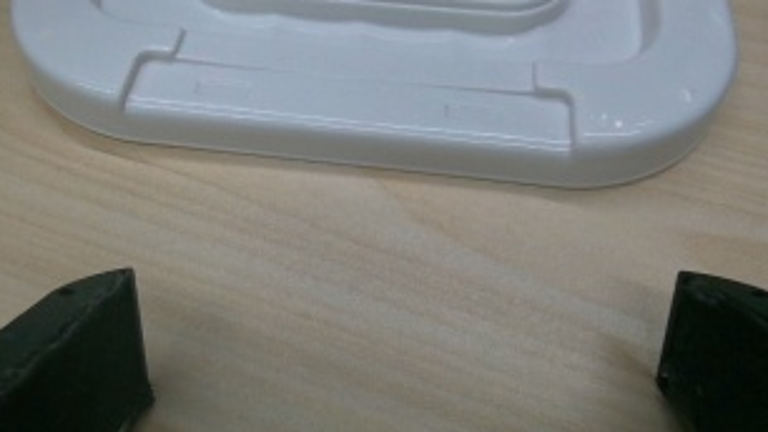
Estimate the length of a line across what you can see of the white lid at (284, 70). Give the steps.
Physical span ≈ 15.0 cm
Edges: (33, 70), (734, 70)
Apparent span = 734 - 33 = 701 px
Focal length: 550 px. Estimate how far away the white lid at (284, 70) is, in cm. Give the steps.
Distance from the camera = focal length · physical span / apparent span = 550 · 15.0 / 701 = 11.8 cm
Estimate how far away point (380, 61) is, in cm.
12.7
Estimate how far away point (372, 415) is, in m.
0.095
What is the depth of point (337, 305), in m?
0.105
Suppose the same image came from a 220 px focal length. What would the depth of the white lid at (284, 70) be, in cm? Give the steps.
Distance from the camera = focal length · physical span / apparent span = 220 · 15.0 / 701 = 4.7 cm
